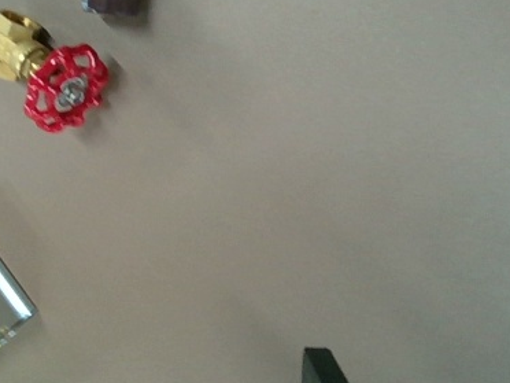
[INFO] the red valve at (66, 85) width (real): 4.8 cm
[INFO] the red valve at (66, 85) range from camera: 27.5 cm
